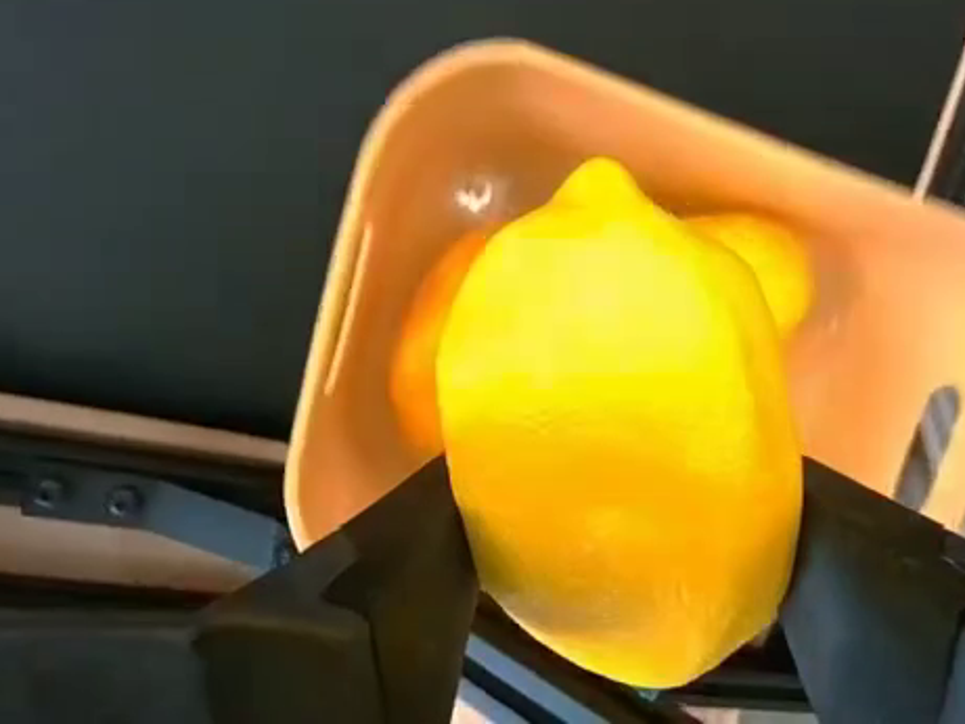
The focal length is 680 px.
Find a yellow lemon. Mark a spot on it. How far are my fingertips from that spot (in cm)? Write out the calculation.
Where the fingertips would meet: pixel (621, 472), depth ≈ 11.0 cm
Yellow lemon: pixel (616, 402), depth ≈ 8.1 cm
Forward = object depth - fingertip depth = 8.1 - 11.0 = -2.9 cm
Right of the fingertips ≈ -0.3 cm
Down from the fingertips ≈ -1.3 cm
Total distance = sqrt(forward^2 + right^2 + down^2) = sqrt((-2.9)^2 + (-0.3)^2 + (-1.3)^2) = 3.2 cm
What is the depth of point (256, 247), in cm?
23.0
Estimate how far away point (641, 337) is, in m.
0.08
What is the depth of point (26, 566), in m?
0.23
